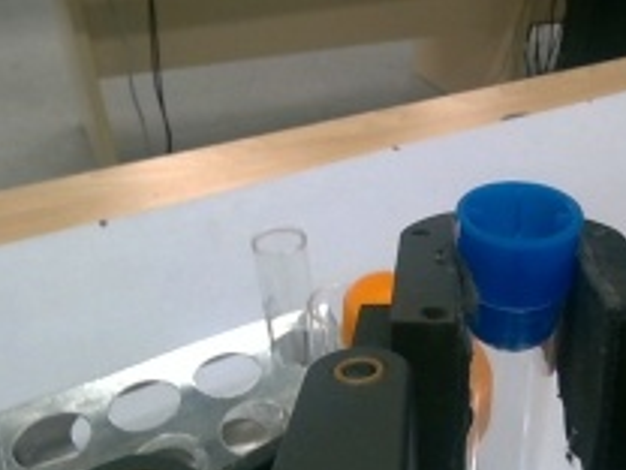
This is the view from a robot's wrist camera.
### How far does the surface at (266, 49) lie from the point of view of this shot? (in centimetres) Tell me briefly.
From where the picture was taken, the surface at (266, 49) is about 167.5 cm away.

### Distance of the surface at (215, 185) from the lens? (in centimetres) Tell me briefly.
In this image, the depth of the surface at (215, 185) is roughly 48.1 cm.

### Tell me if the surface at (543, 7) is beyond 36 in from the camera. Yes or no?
yes

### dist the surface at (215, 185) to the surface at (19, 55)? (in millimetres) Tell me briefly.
The estimated distance from the surface at (19, 55) to the surface at (215, 185) is 2545 mm.

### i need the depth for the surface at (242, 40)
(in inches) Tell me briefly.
The surface at (242, 40) is at a depth of 64.6 in.

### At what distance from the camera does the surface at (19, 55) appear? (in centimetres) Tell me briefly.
Looking through the camera, the surface at (19, 55) is about 272.8 cm away.

